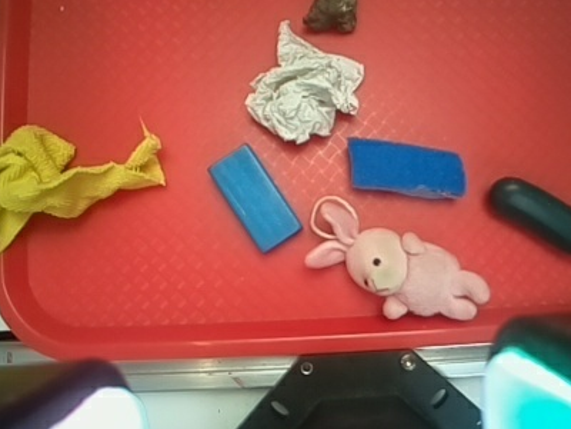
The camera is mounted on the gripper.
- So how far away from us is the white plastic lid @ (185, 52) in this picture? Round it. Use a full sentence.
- I don't see any white plastic lid in this image.
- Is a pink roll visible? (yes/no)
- No.
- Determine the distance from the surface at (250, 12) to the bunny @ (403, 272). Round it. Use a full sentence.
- As the crow flies, the surface at (250, 12) to the bunny @ (403, 272) is 8 inches.
